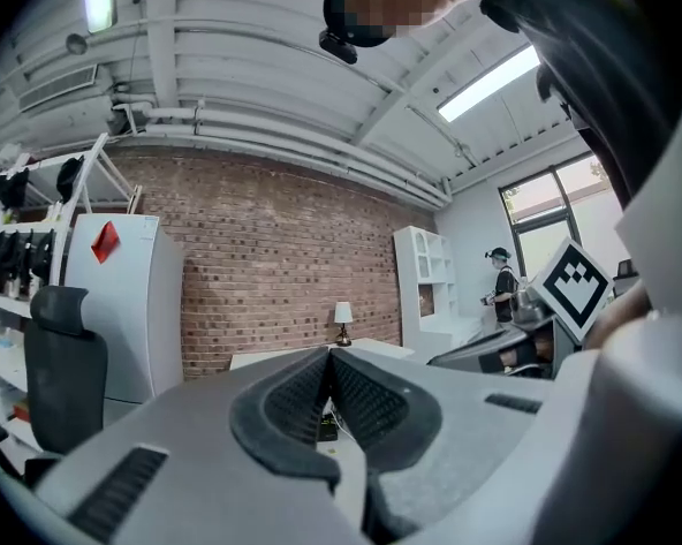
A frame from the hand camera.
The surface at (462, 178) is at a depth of 247 centimeters.
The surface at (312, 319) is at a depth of 147 centimeters.
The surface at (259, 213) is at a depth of 127 centimeters.
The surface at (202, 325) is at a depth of 101 centimeters.
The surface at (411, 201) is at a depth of 243 centimeters.
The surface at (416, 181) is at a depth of 226 centimeters.
